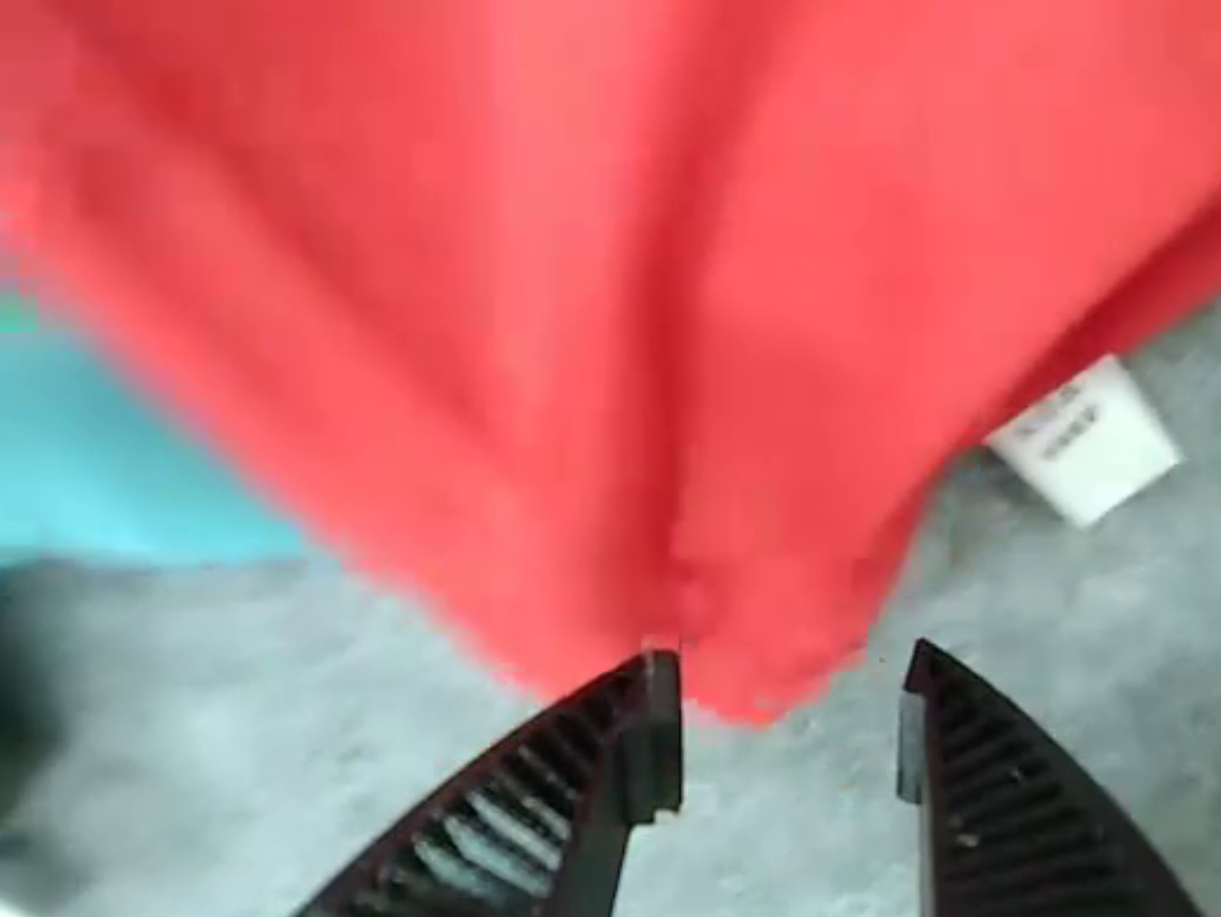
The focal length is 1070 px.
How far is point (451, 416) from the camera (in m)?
0.12
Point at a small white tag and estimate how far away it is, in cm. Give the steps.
Location: (1080, 441)
Opposite edges: (1030, 486), (1149, 405)
Size in pixels = sqrt((1149 - 1030)**2 + (486 - 405)**2) = 144 px
Actual size ~ 1.7 cm
Distance = focal length * actual size / size in pixels = 1070 * 1.7 / 144 = 12.6 cm
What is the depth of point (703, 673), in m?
0.13
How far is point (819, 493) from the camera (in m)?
0.12
